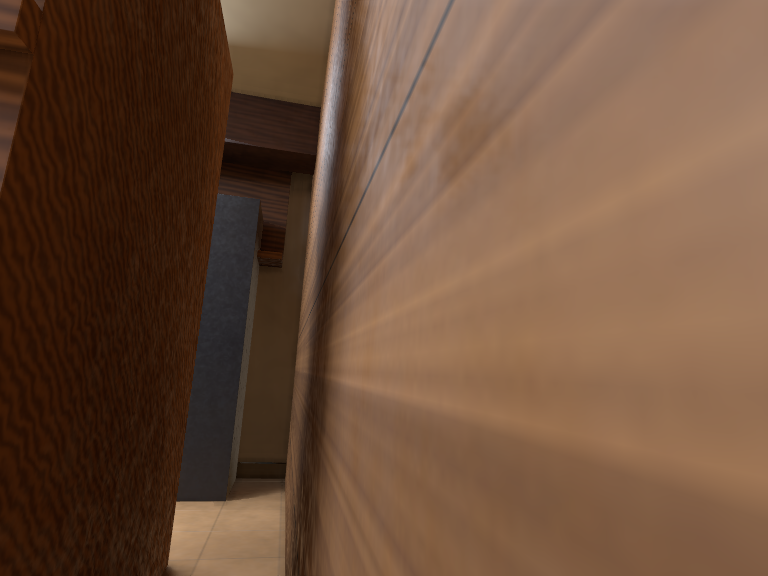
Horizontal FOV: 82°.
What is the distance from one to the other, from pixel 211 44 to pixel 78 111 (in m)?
1.275

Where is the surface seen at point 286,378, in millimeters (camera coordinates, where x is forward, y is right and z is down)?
(3920, -867, 804)

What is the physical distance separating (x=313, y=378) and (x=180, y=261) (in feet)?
2.694

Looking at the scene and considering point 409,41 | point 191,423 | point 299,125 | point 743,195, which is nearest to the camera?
point 743,195

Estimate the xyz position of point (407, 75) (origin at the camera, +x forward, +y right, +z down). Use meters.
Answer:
(0.407, 0.022, -0.196)

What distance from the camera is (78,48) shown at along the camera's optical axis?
2.782 feet

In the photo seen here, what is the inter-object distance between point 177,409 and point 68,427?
1.032 meters

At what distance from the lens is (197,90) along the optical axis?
1.757 meters

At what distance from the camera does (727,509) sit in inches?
3.30

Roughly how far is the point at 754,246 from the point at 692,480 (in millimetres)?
49

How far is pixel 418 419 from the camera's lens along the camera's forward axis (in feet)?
0.909

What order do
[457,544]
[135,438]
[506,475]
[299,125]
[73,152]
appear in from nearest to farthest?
[506,475] < [457,544] < [73,152] < [135,438] < [299,125]

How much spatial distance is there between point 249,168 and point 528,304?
4.192 meters

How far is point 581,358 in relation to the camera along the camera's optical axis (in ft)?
0.425

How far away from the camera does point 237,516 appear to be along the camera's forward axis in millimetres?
2740

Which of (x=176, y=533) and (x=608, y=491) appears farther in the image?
(x=176, y=533)

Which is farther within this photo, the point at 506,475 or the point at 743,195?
the point at 506,475

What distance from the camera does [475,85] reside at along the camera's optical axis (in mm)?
234

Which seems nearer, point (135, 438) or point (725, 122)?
point (725, 122)

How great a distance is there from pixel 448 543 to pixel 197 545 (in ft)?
8.481

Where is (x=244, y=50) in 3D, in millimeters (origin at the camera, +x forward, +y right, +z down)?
(3039, -961, -1636)

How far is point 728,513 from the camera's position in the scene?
0.084m

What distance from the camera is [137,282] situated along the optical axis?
1289 millimetres
